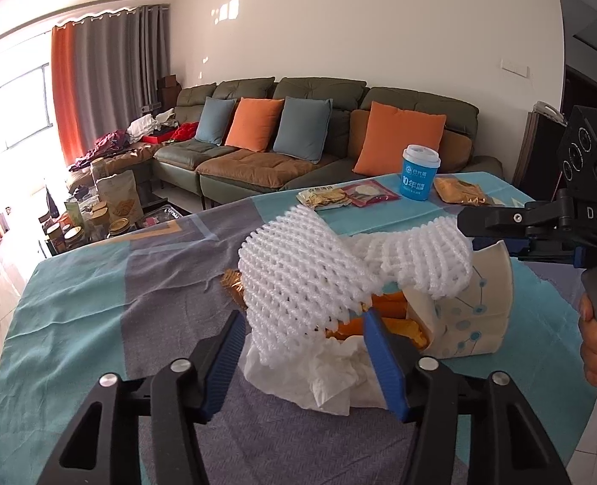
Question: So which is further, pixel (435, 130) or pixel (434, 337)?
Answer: pixel (435, 130)

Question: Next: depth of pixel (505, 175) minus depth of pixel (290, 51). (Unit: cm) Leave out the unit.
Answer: -49.1

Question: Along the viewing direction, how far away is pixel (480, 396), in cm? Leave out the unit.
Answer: 5.5

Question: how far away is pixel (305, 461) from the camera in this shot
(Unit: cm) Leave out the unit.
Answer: 10.7

